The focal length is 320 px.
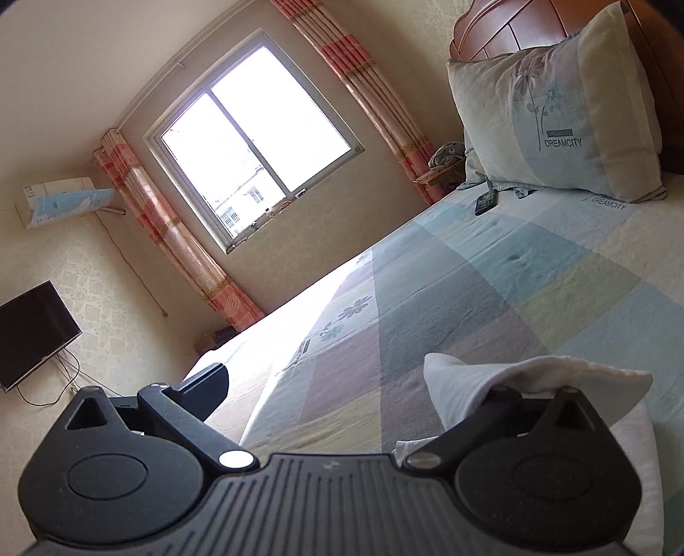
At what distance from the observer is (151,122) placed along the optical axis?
7.244 feet

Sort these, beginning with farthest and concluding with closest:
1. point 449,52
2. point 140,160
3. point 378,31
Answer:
point 140,160, point 378,31, point 449,52

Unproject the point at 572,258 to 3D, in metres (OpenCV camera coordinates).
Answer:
(0.386, -0.056, 0.400)

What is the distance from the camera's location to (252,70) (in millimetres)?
2105

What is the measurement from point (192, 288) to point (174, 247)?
0.41 metres

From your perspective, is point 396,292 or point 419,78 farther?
point 419,78

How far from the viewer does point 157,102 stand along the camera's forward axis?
2.14 m

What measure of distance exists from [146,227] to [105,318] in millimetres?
923

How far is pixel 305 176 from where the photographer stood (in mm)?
2410

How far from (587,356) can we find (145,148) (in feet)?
10.28

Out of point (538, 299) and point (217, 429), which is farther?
point (217, 429)

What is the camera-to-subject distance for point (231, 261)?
2.59 meters

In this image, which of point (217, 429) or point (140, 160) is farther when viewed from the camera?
point (140, 160)

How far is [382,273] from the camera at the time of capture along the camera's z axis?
0.98 m

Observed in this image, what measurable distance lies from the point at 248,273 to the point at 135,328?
3.463 ft

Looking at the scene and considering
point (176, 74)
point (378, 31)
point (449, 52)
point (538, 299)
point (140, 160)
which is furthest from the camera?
point (140, 160)

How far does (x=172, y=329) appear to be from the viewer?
8.110 feet

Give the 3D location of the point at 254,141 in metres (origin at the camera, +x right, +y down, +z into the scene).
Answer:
(-0.633, -1.242, 2.342)

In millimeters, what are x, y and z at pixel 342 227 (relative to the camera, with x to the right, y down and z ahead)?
(81, -509, 2407)

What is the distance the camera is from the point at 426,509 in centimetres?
4.2

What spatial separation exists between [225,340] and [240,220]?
40.49 inches

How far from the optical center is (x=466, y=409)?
3.45 inches

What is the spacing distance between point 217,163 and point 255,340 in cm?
184.0
